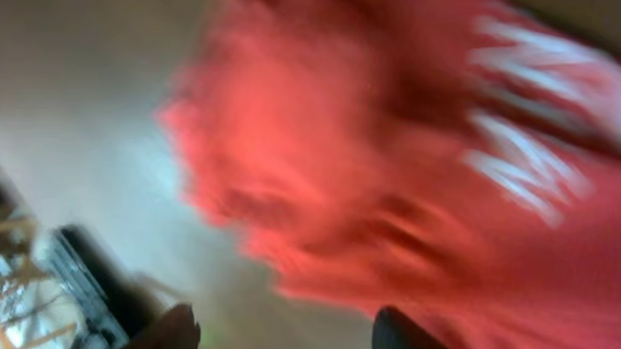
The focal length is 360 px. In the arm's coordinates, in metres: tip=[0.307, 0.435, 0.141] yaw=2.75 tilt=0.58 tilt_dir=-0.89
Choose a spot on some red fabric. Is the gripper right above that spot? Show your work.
Red fabric: pixel (400, 183)
Spot straight below the gripper: (397, 222)
Offset right in the picture: about 0.001 m
Offset up in the picture: about 0.023 m
Picture right, in the arm's axes = (cos(yaw), sin(yaw)) = (cos(2.75), sin(2.75)) = (-0.924, 0.382)
Picture up, in the arm's axes = (-sin(yaw), cos(yaw)) = (-0.382, -0.924)
Move = offset right * picture right + offset up * picture up = 0.001 * (-0.924, 0.382) + 0.023 * (-0.382, -0.924) = (-0.010, -0.021) m
New position = tip + move = (0.307, 0.435) + (-0.010, -0.021) = (0.297, 0.414) m
Length of the move = sqrt((-0.010)^2 + (-0.021)^2) = 0.023 m
Lined up (within 0.02 m)? 0.023 >= 0.02, so no
